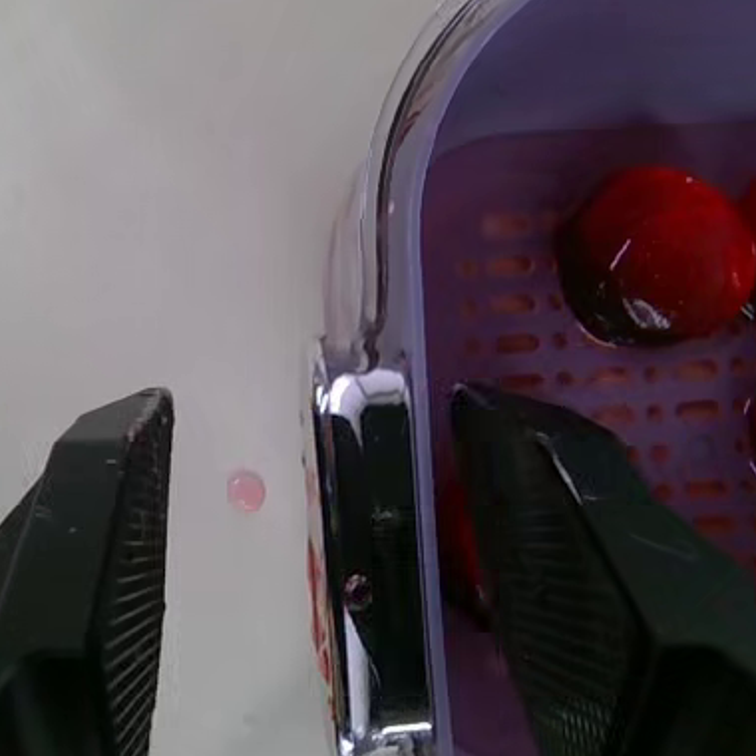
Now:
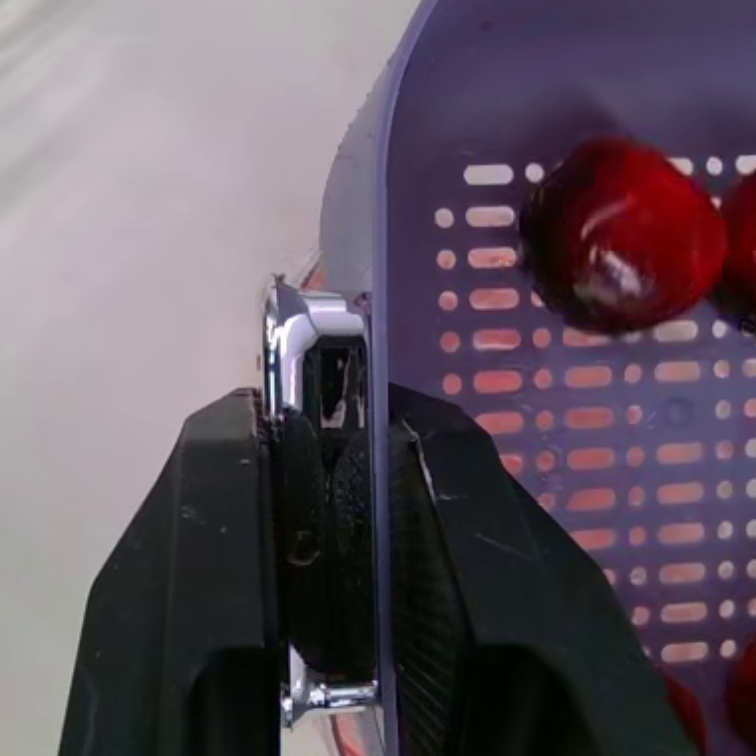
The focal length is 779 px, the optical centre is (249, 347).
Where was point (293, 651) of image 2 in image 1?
on the gripper
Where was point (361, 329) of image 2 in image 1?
moved
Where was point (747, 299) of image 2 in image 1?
moved
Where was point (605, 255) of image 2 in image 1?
moved
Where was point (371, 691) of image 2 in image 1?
on the gripper
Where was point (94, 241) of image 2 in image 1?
[72, 67]
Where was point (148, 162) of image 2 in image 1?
out of view
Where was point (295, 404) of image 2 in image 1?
moved
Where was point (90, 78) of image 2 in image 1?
out of view
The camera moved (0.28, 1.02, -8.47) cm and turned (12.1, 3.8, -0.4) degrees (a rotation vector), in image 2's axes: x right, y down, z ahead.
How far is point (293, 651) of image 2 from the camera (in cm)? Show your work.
Match in image 1: it moves with the camera, so can't triangulate
Depth ≈ 7.5 cm
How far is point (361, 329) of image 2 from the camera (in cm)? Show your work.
Match in image 1: it moved, so can't triangulate
Depth ≈ 7.7 cm
